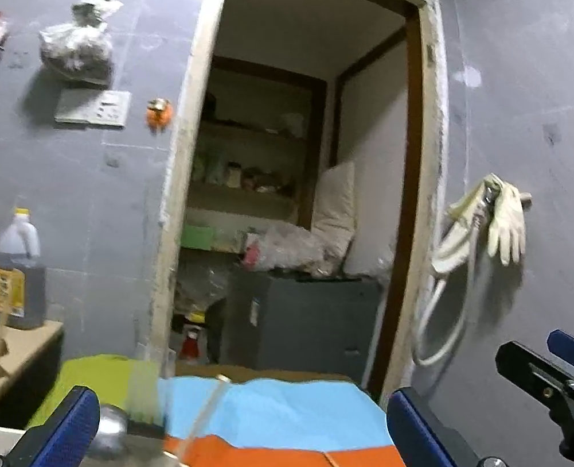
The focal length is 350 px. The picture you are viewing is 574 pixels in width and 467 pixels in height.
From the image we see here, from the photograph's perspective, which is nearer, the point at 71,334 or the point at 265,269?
the point at 71,334

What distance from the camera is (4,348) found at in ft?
1.146

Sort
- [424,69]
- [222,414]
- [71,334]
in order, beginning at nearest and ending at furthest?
[222,414], [71,334], [424,69]

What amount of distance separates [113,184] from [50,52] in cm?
35.3

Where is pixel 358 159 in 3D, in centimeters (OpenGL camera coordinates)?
(37.1, 38.7, -178.0)

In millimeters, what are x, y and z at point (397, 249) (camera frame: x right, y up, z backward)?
(355, -41, -1092)

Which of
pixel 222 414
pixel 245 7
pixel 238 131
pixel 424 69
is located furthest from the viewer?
pixel 238 131

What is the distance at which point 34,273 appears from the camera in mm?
580

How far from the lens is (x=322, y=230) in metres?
1.900

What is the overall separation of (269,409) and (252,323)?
2.872ft

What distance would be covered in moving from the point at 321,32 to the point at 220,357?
1.938 metres

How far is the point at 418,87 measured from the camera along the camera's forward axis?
1068 millimetres

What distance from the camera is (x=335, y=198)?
183.8 cm

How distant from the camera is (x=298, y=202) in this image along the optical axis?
2.203m

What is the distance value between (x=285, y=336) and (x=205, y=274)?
3.000 ft

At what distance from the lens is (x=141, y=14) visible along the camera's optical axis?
71.7cm

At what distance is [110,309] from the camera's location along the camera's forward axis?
0.710 meters

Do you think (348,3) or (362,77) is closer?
(348,3)

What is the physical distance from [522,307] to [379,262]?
0.693 m

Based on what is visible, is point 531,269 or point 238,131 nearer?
point 531,269

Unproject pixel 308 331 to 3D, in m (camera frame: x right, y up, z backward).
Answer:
(0.082, -0.356, -1.263)

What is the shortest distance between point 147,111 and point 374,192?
111.3 cm

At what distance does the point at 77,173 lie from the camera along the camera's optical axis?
2.233 feet
